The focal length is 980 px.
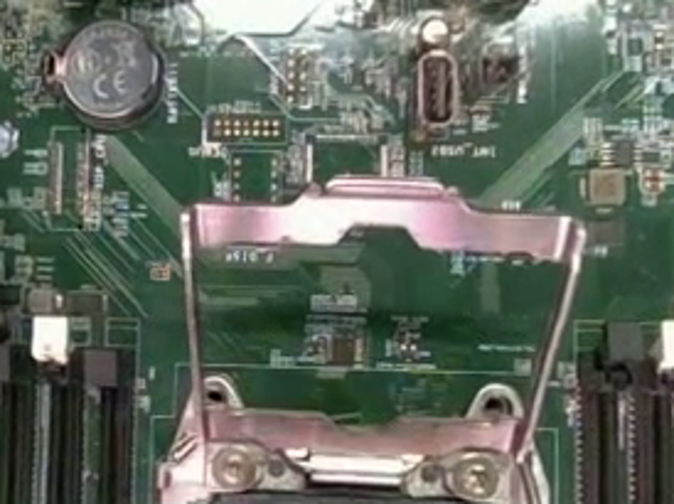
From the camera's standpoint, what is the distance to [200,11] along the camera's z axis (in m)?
0.200

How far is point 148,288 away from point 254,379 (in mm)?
28

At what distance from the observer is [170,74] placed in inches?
7.84

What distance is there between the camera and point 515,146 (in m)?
0.201

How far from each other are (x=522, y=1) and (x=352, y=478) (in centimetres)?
10.0

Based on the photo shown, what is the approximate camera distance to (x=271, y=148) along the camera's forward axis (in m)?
0.199

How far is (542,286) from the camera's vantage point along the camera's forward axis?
199 millimetres

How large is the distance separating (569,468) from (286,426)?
5.5 centimetres

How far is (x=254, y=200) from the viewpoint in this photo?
0.651 feet

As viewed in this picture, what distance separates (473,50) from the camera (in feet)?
0.657

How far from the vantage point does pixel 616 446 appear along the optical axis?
19.6cm

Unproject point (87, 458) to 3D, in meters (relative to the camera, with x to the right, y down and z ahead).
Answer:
(-0.050, 0.041, 0.193)

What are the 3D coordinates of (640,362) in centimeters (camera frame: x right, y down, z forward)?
(5.4, 2.0, 18.4)

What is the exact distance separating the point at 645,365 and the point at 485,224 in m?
0.057

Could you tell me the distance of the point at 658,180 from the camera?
201 millimetres

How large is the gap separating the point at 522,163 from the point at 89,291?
9.1 centimetres

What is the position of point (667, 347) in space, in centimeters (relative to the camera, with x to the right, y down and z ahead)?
(5.8, 1.7, 18.2)
